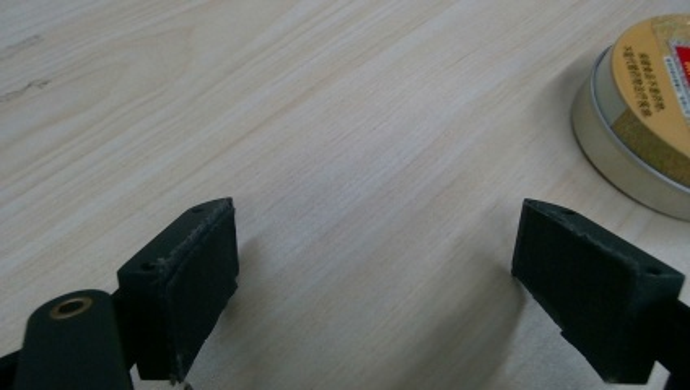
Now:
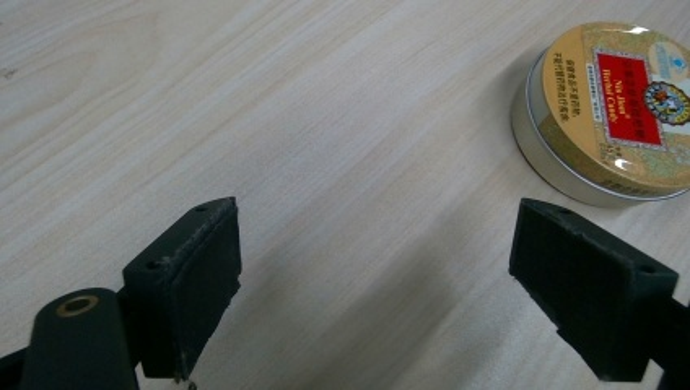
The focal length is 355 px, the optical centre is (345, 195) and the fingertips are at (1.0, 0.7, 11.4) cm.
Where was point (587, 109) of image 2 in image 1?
[673, 103]
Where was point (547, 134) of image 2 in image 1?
[625, 133]
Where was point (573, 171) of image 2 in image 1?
[663, 176]
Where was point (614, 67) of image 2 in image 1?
out of view
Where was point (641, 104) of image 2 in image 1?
out of view
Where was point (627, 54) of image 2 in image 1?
out of view
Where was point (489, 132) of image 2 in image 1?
[547, 139]
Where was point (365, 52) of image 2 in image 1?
[404, 60]
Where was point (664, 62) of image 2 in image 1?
out of view
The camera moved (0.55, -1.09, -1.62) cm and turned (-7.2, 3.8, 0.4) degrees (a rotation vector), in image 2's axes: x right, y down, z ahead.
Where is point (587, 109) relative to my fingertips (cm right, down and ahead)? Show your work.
Same point in image 1: (673, 103)
Lens distortion: small
Corrected for the turn = (673, 103) rotated by (7.2, -3.8, -0.4) degrees = (643, 58)
Disparity in x = 643 - 587 = 56 px
Pixels from centre = 643 - 345 = 298 px
Depth = (focal length * move right - pixels from centre * move ahead) / disparity = (355 * 0.55 - 298 * (-1.62)) / 56 = (195.25 - (-482.76)) / 56 = 678.01 / 56 = 12.1 cm
Right of the camera: about 8.4 cm
Down from the camera: about -3.0 cm
From the fingertips = (right, down, depth) - fingertips = (8.4, -3.0, 12.1) - (1.0, 0.7, 11.4) = (7.4, -3.7, 0.7) cm
Would closing now pinch that exact spot? no
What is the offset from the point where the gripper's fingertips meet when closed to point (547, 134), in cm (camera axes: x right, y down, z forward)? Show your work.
Same point in image 1: (625, 133)
Lens distortion: small
Corrected for the turn = (625, 133) rotated by (7.2, -3.8, -0.4) degrees = (596, 88)
Disparity in x = 596 - 547 = 49 px
Pixels from centre = 596 - 345 = 251 px
Depth = (focal length * move right - pixels from centre * move ahead) / disparity = (355 * 0.55 - 251 * (-1.62)) / 49 = (195.25 - (-406.62)) / 49 = 601.87 / 49 = 12.3 cm
Right of the camera = (x - centre x) * depth / focal length = (547 - 345) * 12.3 / 355 = 7.0 cm
Down from the camera = (y - centre y) * depth / focal length = (134 - 195) * 12.3 / 355 = -2.1 cm
From the fingertips = (right, down, depth) - fingertips = (7.0, -2.1, 12.3) - (1.0, 0.7, 11.4) = (6.0, -2.8, 0.9) cm
Would closing now pinch that exact spot? no
